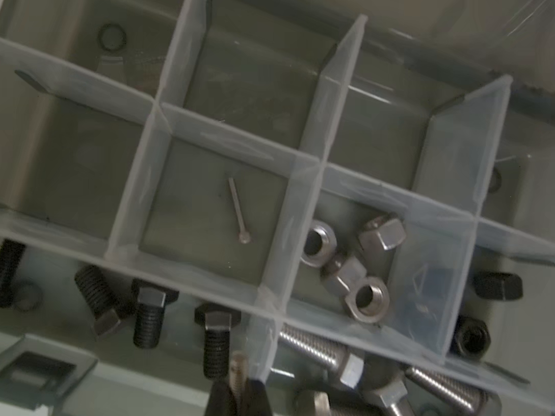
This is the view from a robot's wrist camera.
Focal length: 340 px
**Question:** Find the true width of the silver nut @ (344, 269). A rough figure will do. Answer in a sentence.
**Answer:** The silver nut @ (344, 269) measures 23 mm across.

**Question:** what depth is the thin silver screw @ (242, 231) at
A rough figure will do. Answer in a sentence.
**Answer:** In this image, the depth of the thin silver screw @ (242, 231) is roughly 190 mm.

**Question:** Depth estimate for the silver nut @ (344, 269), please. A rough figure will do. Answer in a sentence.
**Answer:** From where the picture was taken, the silver nut @ (344, 269) is about 174 mm away.

